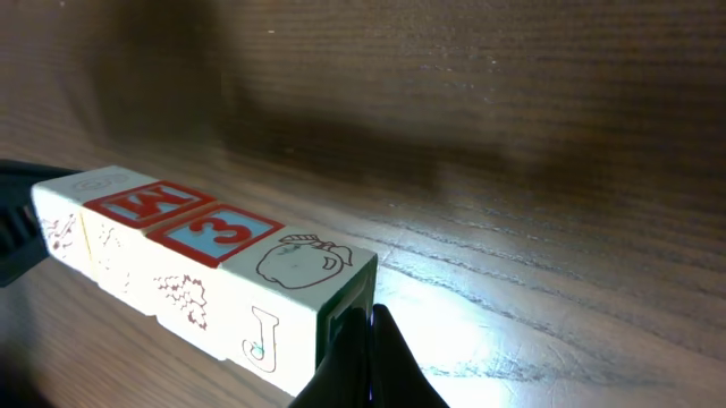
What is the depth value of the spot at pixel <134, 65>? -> Around 22.1 centimeters.
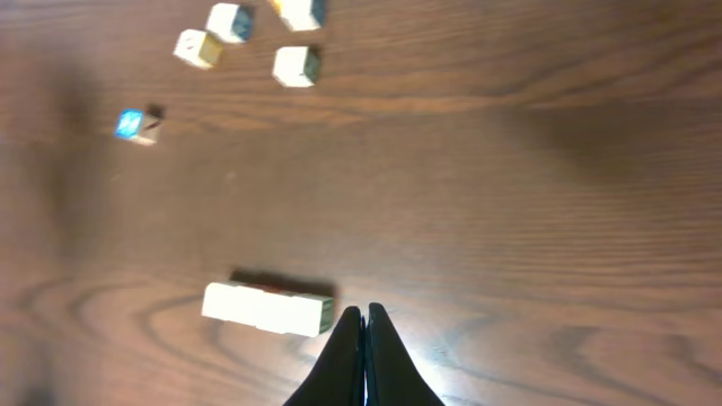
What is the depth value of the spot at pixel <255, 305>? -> Around 33.8 centimeters.
